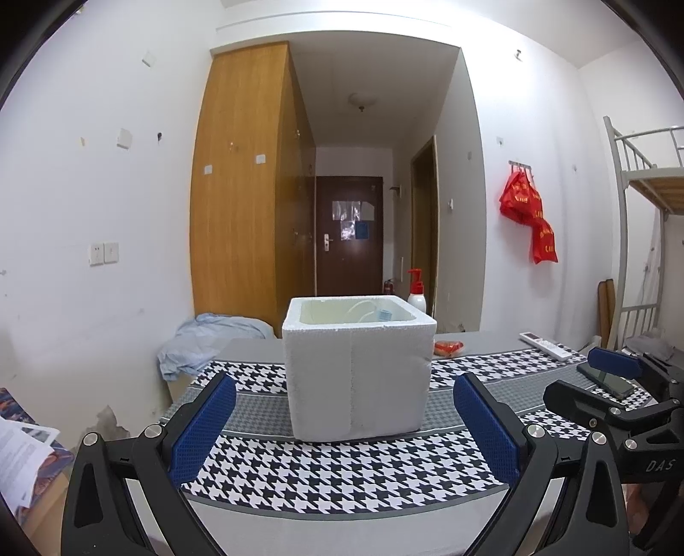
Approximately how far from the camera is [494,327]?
4.945ft

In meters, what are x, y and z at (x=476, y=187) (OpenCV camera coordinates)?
(0.857, -0.714, 1.444)

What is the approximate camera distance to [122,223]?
0.832 m

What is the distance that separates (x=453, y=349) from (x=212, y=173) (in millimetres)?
1635

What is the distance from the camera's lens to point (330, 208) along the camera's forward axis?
3869 mm

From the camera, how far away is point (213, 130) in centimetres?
131.6

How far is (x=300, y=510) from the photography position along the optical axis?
20.0 cm

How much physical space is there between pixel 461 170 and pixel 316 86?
1.593 metres

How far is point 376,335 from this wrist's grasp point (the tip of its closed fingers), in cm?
15.9

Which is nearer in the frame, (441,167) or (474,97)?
(474,97)

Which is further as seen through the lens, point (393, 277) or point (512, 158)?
point (393, 277)

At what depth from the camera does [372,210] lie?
3.885 meters

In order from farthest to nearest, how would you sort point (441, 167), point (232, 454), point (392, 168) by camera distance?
1. point (392, 168)
2. point (441, 167)
3. point (232, 454)

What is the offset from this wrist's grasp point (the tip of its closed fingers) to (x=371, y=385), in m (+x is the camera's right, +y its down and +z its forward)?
(0.032, 0.068, 0.166)

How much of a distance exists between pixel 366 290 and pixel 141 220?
343.8 centimetres

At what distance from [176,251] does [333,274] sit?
2.867m

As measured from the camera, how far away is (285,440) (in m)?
0.313

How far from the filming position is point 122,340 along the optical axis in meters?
0.854

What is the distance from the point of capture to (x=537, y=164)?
4.237 ft

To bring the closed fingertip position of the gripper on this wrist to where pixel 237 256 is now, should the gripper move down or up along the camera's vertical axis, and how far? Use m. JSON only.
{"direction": "up", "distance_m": 0.285}

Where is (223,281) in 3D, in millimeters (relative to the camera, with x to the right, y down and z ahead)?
(-759, -103, 1530)

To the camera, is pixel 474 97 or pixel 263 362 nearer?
pixel 263 362

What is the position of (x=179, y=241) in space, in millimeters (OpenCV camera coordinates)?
(-997, -341, 1340)

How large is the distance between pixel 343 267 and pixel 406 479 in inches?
152.24

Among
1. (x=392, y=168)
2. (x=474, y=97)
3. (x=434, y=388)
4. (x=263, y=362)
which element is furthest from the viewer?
(x=392, y=168)

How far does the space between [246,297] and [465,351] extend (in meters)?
1.329

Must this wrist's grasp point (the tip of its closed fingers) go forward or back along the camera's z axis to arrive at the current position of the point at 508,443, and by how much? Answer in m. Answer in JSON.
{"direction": "back", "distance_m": 0.068}
